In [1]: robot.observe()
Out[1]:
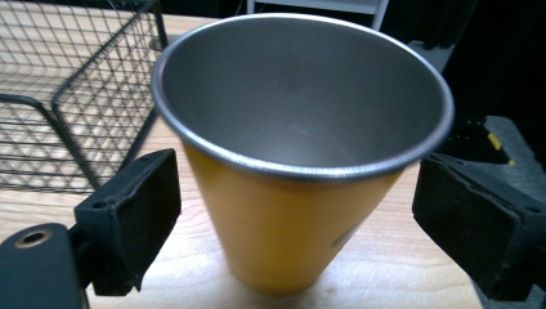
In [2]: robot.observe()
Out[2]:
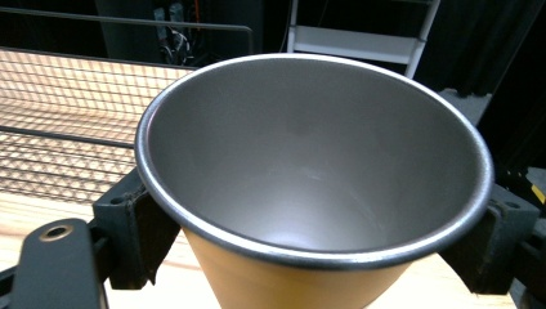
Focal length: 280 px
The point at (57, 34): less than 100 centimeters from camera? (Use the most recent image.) No.
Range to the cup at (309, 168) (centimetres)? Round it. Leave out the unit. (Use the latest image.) 12
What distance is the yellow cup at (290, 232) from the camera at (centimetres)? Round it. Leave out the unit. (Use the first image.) 8
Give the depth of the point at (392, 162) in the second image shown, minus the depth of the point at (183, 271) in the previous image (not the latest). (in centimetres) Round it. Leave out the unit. -6
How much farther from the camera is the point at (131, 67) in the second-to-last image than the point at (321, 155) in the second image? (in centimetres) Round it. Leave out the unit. 17
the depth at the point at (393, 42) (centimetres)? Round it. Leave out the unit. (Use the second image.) 161
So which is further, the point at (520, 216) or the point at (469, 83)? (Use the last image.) point at (469, 83)
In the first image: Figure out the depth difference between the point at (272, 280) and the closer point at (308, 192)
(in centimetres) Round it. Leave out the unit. 6
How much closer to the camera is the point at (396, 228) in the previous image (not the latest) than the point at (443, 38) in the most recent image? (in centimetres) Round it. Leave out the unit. 158
